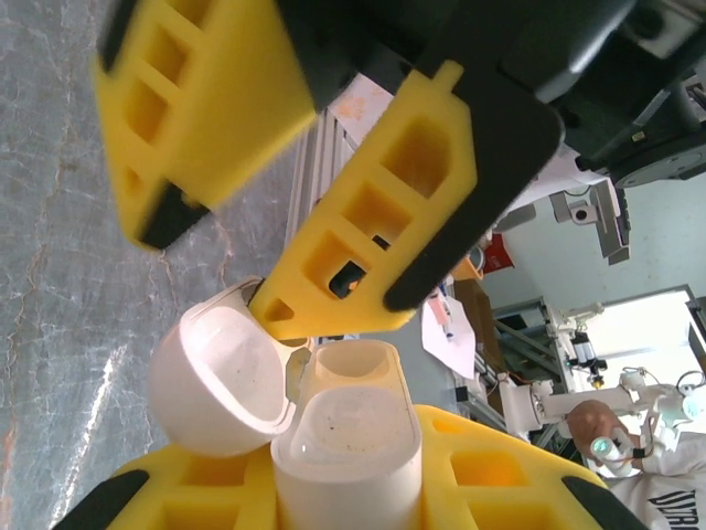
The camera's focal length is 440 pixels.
- what's the real distance the white charging case near <351, 441> to pixel <51, 181>
Measure in inches.
- It's about 12.5 inches.
- Find the distance between pixel <510, 263> and pixel <425, 322>. Measure in inches.
- My estimate is 118.0 inches.
- Find the difference in distance from the camera, pixel <578, 348> versus the white charging case near <351, 441>. Measure in inches.
- Roughly 130.6 inches.
- Identify the one closer to the camera: pixel <51, 181> or pixel <393, 363>.
- That would be pixel <393, 363>.
- In the actual world, pixel <56, 67> is how far from pixel <578, 348> (inches)?
- Best guess: 147.7 inches.
